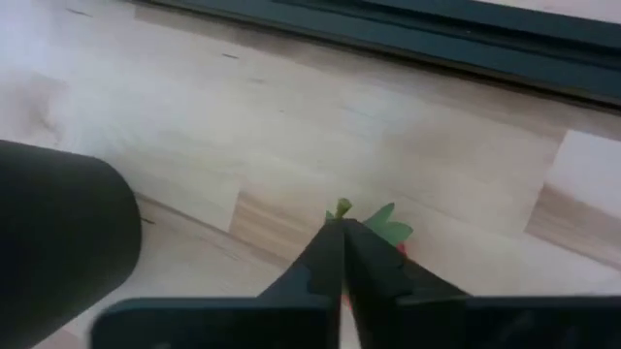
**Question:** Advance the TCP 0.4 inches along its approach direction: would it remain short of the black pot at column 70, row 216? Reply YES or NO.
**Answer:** YES

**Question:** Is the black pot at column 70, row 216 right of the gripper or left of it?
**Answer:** left

